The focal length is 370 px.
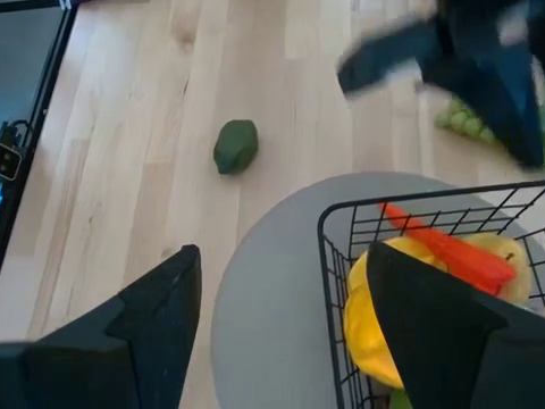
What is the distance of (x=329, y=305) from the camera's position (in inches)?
11.87

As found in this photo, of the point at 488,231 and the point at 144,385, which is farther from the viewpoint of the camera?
the point at 488,231

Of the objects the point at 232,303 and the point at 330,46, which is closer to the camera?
the point at 232,303

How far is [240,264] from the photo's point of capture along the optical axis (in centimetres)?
43.4

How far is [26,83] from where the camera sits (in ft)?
5.241

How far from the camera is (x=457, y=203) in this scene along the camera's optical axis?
429mm

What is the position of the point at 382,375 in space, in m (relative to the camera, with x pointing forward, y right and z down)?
(0.293, 0.085, 0.134)

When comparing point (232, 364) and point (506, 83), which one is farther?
point (232, 364)

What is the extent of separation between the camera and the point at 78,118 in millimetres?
546

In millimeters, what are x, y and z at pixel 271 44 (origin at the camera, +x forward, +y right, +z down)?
(545, -2, -237)

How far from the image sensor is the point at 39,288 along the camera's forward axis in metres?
0.456

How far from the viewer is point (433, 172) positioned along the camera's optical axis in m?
0.448

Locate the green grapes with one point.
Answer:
(480, 119)

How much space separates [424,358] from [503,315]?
21 millimetres

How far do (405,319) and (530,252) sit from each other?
0.396 meters

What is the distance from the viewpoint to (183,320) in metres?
0.082

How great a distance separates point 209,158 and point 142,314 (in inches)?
17.34

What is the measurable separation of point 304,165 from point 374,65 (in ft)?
0.924
